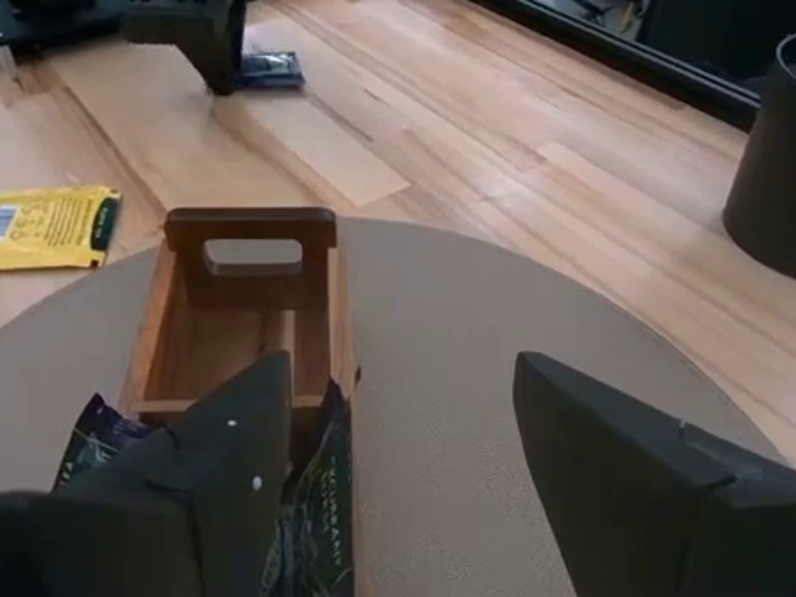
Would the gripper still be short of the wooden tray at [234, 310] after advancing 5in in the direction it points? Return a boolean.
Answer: true
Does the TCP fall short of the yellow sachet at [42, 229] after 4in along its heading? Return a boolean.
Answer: true
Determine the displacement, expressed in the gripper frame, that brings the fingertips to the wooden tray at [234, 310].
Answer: left 2.6in; down 2.1in; forward 5.9in
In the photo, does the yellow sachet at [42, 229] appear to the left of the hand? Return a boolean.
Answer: true
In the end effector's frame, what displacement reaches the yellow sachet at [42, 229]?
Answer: left 7.1in; down 1.2in; forward 8.1in
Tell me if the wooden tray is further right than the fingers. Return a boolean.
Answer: false
